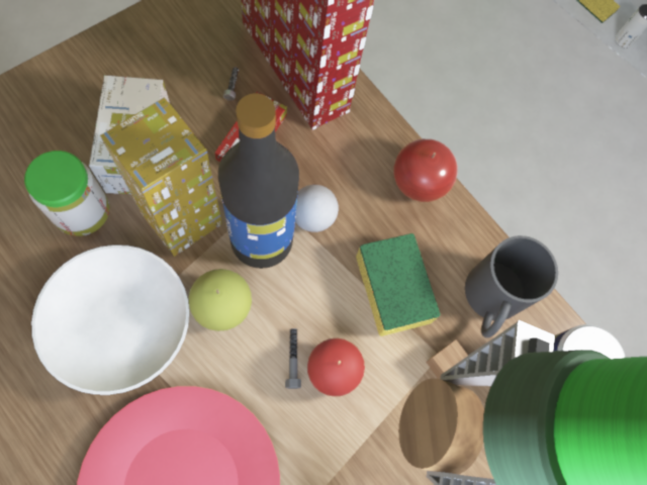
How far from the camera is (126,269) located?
72.9cm

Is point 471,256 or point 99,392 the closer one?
point 99,392

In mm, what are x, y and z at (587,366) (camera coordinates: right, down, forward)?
(125, 58, 292)

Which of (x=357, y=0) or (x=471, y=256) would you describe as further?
(x=471, y=256)

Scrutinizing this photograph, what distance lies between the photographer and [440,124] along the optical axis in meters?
1.69

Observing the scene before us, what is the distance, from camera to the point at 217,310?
67.4 centimetres

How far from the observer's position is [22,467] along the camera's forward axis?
0.67 m

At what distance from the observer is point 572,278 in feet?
5.16

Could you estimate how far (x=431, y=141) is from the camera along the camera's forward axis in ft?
2.47

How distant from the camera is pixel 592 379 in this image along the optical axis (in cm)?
27.9

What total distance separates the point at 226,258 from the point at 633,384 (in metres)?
0.56

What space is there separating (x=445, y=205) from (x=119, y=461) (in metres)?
0.48

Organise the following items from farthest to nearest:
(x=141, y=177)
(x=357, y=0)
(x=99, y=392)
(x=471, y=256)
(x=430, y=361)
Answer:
(x=471, y=256)
(x=430, y=361)
(x=99, y=392)
(x=357, y=0)
(x=141, y=177)

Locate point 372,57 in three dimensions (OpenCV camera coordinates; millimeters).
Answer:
(136, -514, 1738)

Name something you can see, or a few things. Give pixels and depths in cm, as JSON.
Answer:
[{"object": "box", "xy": [166, 174], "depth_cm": 57.1}, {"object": "bolt", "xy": [293, 362], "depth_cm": 71.0}, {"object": "ball", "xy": [315, 208], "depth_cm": 72.6}, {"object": "bowl", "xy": [110, 319], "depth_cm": 71.8}]

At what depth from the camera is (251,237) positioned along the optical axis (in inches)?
25.64

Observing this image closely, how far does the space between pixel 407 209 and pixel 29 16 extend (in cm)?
137.8
